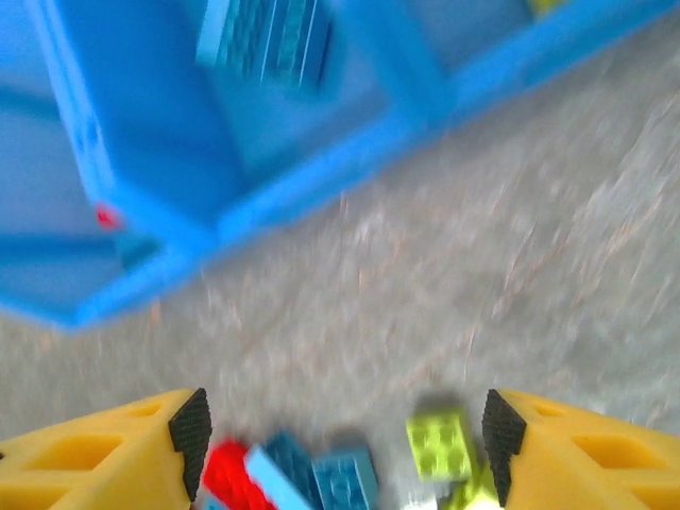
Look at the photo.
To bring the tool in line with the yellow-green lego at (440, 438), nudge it right.
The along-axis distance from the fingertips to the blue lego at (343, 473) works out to 10 centimeters.
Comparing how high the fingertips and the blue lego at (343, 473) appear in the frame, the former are higher.
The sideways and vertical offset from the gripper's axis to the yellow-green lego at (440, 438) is 5 centimeters to the right and 12 centimeters down.
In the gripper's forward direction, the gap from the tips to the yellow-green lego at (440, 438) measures 9 centimeters.
